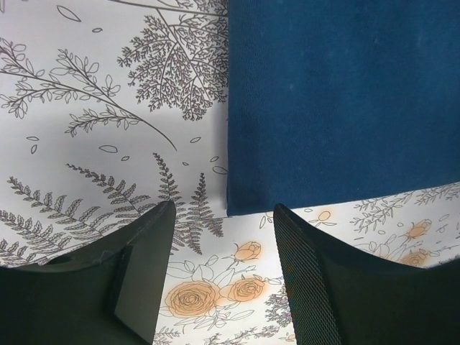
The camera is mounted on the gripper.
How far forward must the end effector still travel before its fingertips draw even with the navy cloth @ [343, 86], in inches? 1.5 inches
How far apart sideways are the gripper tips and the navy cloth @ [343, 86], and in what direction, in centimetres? right 5.9 centimetres
